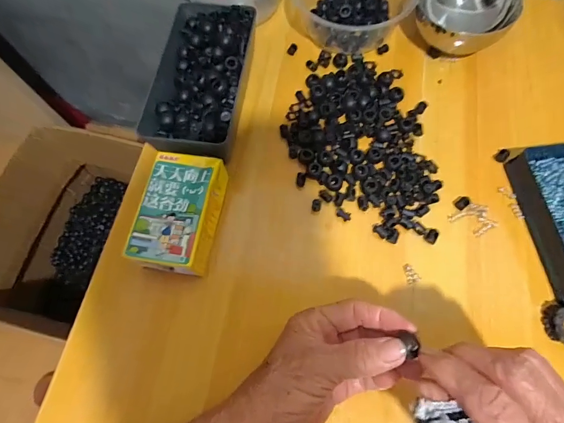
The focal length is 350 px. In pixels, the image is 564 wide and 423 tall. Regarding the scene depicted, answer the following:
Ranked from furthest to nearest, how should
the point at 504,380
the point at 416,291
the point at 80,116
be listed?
the point at 80,116 > the point at 416,291 > the point at 504,380

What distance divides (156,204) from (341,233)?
176 mm

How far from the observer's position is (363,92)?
1.255ft

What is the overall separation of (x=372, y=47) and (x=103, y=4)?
0.641 metres

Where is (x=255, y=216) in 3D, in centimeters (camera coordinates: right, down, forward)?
(-2.7, 0.5, 34.5)

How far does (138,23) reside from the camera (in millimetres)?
808

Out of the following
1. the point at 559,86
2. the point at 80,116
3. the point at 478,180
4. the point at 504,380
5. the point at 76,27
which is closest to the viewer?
the point at 504,380

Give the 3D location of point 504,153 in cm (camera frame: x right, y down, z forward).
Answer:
(23.3, -6.0, 36.0)

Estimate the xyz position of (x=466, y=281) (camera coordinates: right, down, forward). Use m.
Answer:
(0.171, 0.065, 0.319)

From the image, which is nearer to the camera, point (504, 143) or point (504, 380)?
point (504, 380)

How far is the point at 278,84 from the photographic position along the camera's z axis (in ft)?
1.343

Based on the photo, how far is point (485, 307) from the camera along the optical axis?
30.8 centimetres

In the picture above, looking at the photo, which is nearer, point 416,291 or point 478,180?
point 416,291

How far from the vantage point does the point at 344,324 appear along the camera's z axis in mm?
255

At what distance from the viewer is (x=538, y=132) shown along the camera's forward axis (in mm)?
373

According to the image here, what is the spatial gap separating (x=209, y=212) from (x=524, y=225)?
0.301 metres

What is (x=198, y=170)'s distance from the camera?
1.070 ft

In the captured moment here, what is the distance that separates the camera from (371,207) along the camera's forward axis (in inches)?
13.53

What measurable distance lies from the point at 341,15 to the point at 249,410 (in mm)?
426

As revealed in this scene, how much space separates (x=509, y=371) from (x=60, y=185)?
0.884m

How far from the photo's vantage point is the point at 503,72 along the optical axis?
40.4 centimetres

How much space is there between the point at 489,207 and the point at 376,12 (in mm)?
274

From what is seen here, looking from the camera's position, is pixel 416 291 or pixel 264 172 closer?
pixel 416 291
